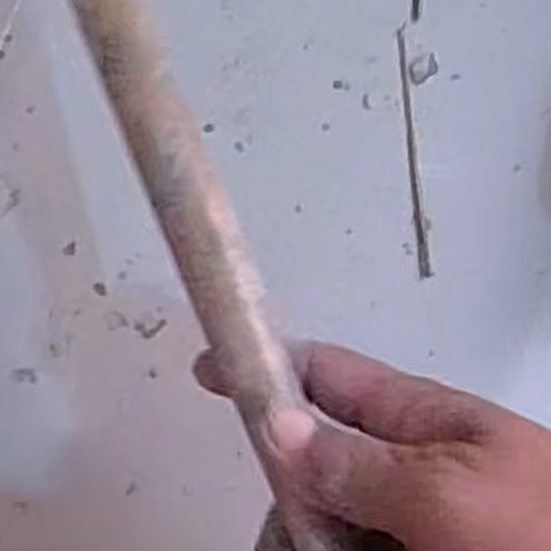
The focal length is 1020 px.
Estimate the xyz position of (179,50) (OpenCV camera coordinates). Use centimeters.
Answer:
(-4.2, -9.8, 44.2)

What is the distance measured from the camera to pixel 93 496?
440 mm

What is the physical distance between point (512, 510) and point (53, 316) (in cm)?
23.7

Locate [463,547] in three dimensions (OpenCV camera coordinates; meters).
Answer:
(0.049, 0.070, 0.265)

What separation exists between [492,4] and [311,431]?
0.767 feet

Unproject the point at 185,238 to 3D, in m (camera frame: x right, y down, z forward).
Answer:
(-0.029, -0.012, 0.336)

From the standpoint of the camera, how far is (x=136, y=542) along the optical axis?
1.435 ft

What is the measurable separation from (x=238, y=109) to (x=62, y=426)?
155 millimetres

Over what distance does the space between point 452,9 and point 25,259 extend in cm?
21.6

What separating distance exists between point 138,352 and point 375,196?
0.123 metres

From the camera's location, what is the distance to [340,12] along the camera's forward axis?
444 mm

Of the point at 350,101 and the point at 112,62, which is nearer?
the point at 112,62

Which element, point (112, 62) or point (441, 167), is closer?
point (112, 62)

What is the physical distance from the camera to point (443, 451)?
283mm

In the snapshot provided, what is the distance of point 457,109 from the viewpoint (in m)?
0.448

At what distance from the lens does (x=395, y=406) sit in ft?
1.030

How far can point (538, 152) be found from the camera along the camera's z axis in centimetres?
45.0

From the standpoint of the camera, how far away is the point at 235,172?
0.444 meters

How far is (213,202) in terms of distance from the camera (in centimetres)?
33.9

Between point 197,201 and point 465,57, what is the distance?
0.172m

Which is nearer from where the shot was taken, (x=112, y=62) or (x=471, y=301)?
(x=112, y=62)
